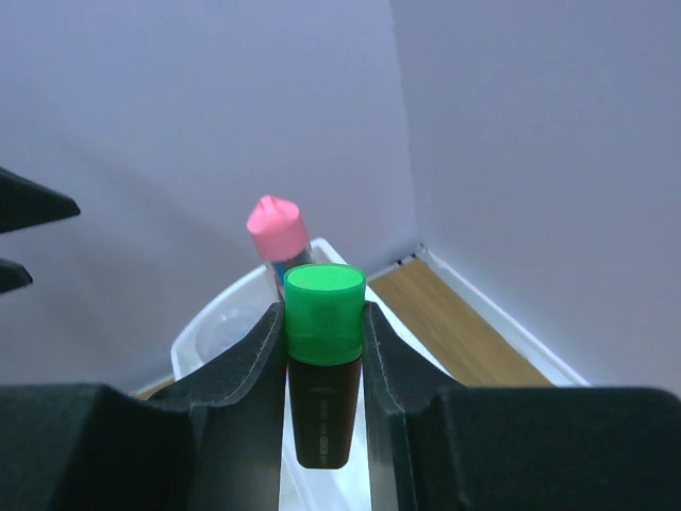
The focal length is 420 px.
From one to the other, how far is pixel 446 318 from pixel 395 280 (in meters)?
0.12

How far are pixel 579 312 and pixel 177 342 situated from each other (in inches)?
16.96

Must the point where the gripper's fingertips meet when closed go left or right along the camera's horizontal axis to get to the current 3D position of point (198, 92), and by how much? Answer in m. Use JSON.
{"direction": "left", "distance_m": 0.167}

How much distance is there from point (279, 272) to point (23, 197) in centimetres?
18.4

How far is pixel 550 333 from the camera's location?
53.8 centimetres

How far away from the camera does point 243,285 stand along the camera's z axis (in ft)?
1.21

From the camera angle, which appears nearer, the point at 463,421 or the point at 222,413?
the point at 463,421

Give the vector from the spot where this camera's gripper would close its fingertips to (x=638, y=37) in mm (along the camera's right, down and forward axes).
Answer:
(219, -178, 148)

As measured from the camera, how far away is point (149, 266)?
584 millimetres

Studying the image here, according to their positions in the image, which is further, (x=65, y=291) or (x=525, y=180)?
(x=65, y=291)

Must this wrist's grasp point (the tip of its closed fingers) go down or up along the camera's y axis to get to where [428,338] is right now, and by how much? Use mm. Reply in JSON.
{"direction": "down", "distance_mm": 97}

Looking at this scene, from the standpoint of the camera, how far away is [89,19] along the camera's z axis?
0.42 m

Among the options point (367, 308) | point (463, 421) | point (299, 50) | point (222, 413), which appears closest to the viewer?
point (463, 421)

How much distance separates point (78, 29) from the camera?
0.42 metres

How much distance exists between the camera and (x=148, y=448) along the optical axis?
0.04m

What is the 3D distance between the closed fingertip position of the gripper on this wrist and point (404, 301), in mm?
531

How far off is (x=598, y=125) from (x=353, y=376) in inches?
13.51

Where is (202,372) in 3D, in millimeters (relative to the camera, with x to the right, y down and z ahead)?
(-29, 24, 87)

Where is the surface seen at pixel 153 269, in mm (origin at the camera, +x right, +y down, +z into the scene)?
(-269, 17, 589)

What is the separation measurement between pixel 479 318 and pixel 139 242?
1.608ft

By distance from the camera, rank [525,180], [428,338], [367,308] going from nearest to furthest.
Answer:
[367,308], [525,180], [428,338]

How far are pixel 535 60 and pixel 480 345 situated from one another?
36.3 cm

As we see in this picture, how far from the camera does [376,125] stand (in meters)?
0.63

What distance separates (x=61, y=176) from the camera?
0.48 meters

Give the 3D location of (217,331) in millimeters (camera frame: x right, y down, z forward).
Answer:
(-105, 62, 349)

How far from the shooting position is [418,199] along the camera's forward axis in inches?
28.43

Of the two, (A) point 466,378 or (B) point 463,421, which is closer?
(B) point 463,421
